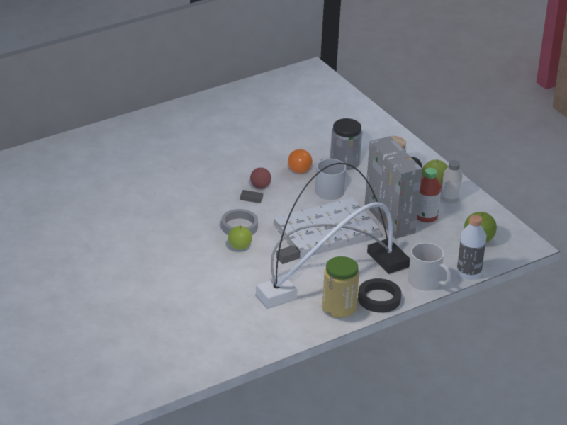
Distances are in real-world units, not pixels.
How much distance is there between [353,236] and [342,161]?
0.333 meters

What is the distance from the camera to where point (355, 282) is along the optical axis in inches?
165.94

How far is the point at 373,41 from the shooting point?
6758mm

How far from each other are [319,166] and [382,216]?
322 mm

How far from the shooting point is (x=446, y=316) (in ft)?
17.716

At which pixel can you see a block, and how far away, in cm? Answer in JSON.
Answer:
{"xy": [288, 254], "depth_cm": 442.6}

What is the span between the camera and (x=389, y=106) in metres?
6.377

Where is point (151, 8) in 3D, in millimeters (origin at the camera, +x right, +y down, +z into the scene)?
(-519, -799, 6898)

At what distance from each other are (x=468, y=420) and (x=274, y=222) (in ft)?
2.999

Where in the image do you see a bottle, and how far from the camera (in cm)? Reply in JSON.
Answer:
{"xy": [471, 249], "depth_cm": 435.5}

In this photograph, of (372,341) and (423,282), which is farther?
(372,341)

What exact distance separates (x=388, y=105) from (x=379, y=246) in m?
1.984

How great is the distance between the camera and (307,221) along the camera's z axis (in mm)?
4546

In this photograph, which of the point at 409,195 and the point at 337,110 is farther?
the point at 337,110

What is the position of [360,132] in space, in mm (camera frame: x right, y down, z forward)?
(207, -217, 4742)

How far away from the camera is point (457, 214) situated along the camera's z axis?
4636 mm

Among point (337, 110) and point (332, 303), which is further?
point (337, 110)

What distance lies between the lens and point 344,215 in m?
4.573

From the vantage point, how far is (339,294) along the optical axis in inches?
166.00
